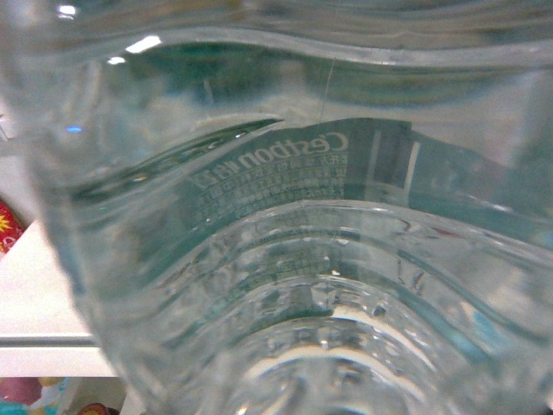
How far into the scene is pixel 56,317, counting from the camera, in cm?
27.4
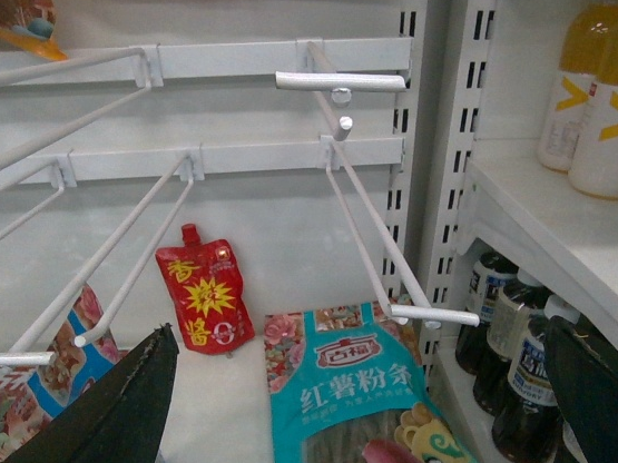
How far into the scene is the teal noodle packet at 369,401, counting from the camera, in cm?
44.6
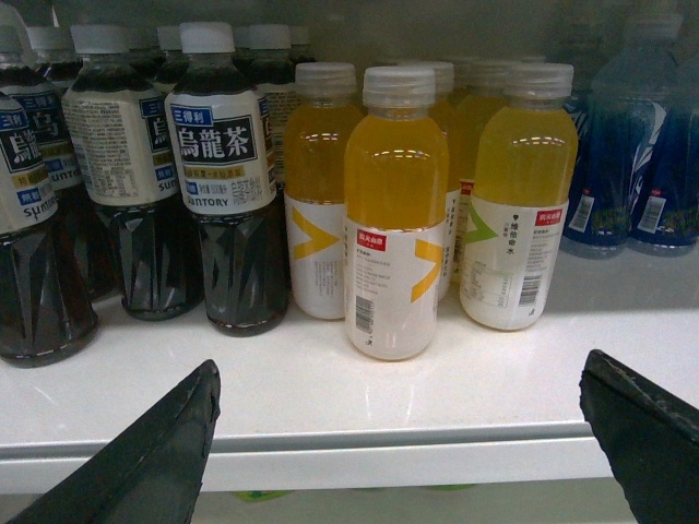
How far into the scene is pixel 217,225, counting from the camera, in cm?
27.9
